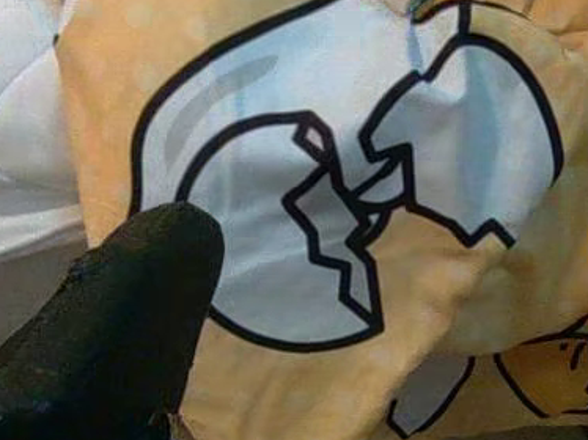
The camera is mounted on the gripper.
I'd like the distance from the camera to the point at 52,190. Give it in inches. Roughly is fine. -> 16 inches
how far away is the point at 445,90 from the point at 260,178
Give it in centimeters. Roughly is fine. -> 9 centimeters
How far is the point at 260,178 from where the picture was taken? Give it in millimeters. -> 290 millimeters
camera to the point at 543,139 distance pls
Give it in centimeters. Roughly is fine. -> 30 centimeters
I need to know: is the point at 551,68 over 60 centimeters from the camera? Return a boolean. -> false
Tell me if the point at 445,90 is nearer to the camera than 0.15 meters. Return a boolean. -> false
